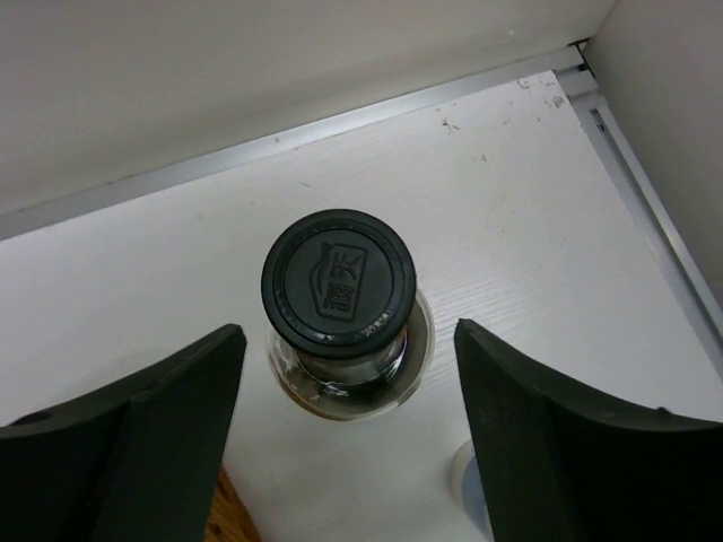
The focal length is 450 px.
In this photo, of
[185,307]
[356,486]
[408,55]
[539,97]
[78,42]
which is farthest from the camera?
[539,97]

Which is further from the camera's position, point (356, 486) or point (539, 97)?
point (539, 97)

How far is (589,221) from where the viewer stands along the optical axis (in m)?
0.362

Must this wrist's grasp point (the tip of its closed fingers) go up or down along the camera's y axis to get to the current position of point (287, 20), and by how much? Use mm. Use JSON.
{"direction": "up", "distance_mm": 184}

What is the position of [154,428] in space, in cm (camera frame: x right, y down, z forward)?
(-4.1, 3.0, 8.6)

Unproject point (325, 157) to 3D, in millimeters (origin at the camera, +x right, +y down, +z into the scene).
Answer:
(-31, -98, 372)

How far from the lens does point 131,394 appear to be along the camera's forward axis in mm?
87

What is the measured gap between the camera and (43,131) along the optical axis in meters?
0.305

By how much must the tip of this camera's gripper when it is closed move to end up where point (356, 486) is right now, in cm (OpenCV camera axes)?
(0.0, 12.7, 15.6)

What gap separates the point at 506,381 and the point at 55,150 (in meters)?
0.366

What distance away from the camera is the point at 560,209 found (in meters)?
0.364

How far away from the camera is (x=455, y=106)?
15.29 inches

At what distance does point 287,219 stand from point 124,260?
0.131 m

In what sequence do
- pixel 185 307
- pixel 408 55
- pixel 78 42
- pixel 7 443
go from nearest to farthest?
pixel 7 443
pixel 78 42
pixel 185 307
pixel 408 55

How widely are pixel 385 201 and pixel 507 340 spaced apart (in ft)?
0.474

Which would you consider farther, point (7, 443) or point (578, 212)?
point (578, 212)

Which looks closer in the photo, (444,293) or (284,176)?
(444,293)

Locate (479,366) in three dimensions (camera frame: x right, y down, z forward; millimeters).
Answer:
(31, 25, 119)

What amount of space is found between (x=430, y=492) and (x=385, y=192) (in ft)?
0.746

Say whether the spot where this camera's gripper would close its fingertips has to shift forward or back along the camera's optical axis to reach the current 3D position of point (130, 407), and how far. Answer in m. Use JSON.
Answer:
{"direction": "back", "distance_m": 0.069}

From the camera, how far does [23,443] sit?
5.4cm

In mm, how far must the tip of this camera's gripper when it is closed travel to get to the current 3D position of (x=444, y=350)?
197

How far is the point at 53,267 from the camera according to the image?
34.5cm

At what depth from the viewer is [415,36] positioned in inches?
13.35

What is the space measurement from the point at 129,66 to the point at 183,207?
0.368ft

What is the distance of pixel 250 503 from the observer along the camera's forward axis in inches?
11.88

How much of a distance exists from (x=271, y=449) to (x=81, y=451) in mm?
266
